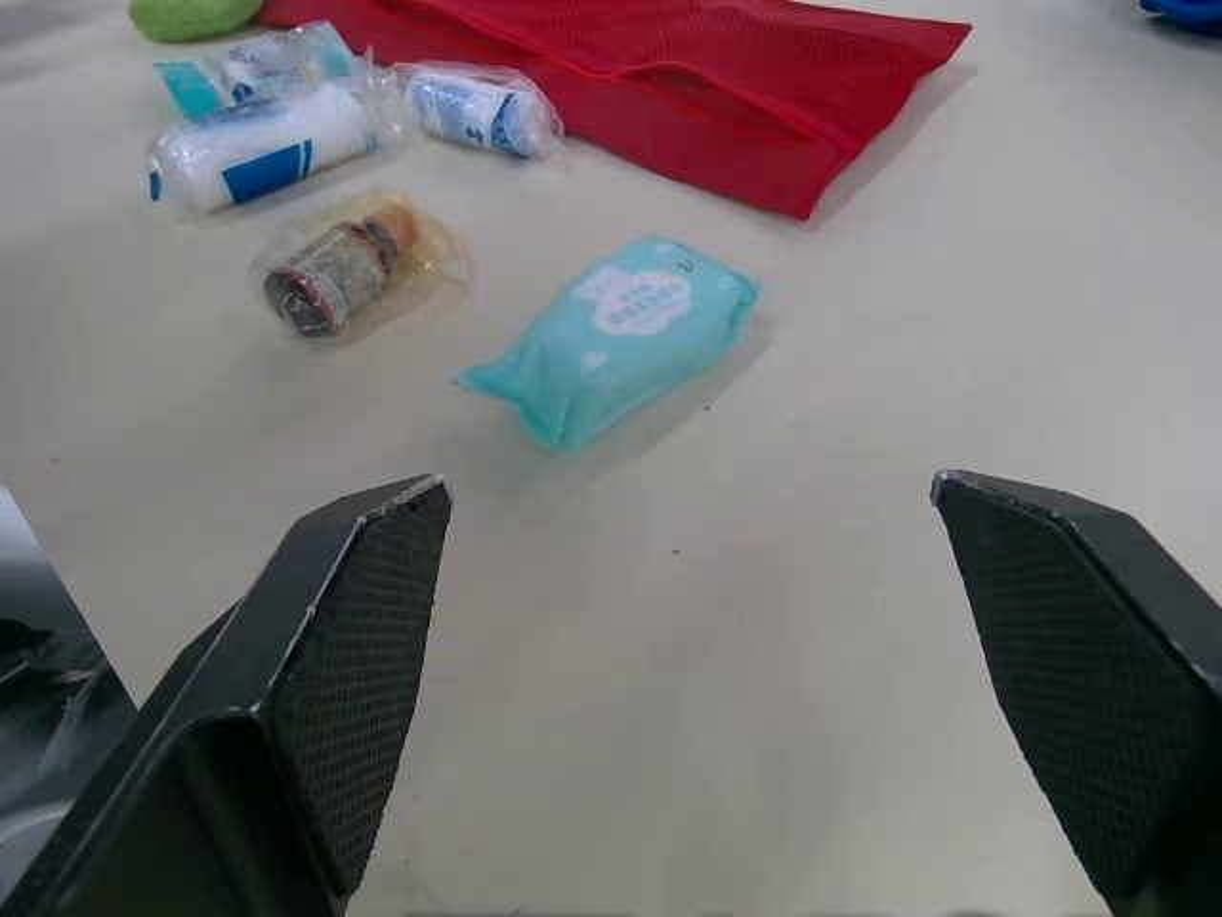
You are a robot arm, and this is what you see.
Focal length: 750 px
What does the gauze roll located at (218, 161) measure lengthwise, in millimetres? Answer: 100 mm.
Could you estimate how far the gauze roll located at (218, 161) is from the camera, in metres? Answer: About 0.300 m.
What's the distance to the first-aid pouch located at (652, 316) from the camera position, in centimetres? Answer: Approximately 22.5 cm.
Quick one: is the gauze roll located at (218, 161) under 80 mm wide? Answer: Yes.
